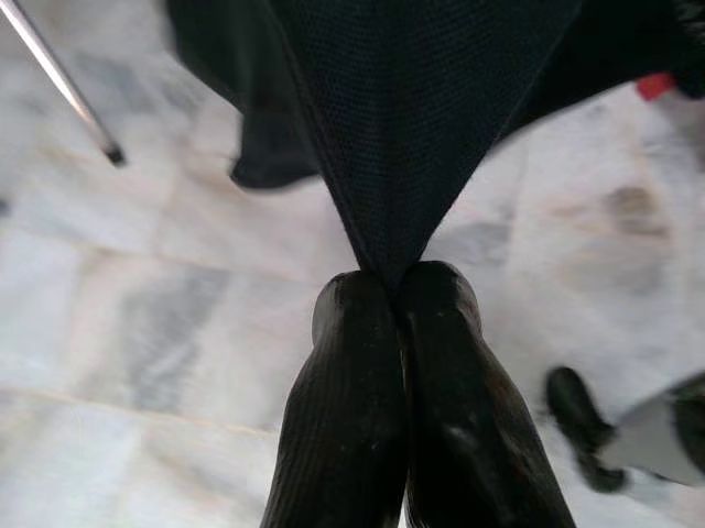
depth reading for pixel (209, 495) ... 26.4in.
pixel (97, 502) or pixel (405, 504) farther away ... Pixel (97, 502).
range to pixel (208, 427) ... 27.3in.
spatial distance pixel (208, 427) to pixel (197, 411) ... 1.2in.
